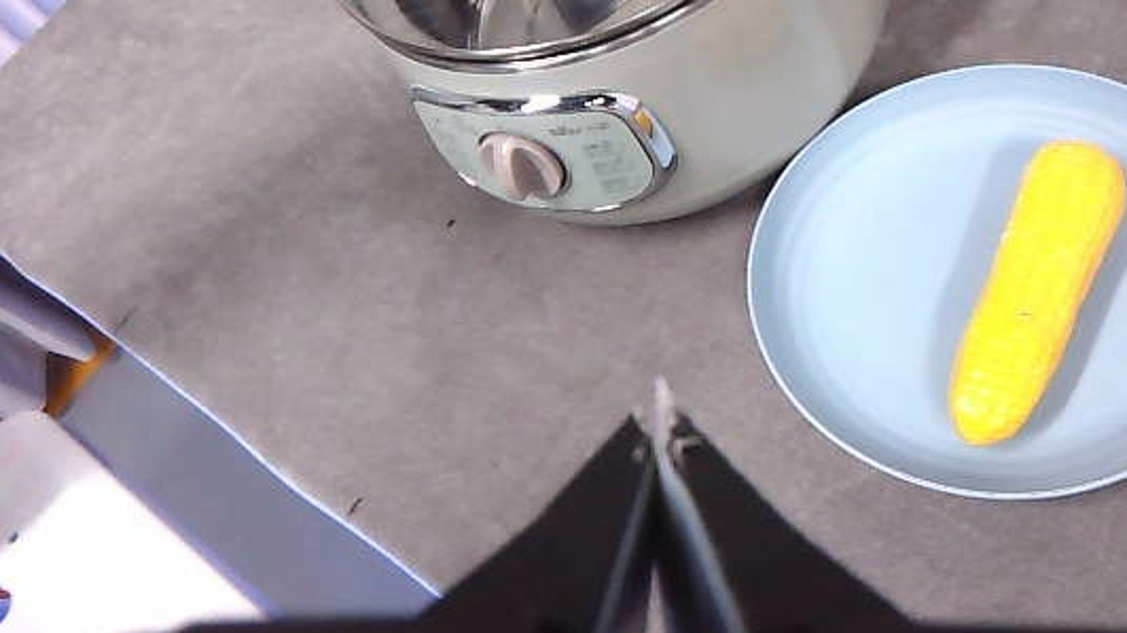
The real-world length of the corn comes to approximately 5.0 inches.
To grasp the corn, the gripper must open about 1.4 inches.
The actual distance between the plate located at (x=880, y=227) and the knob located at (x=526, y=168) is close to 6.3 inches.
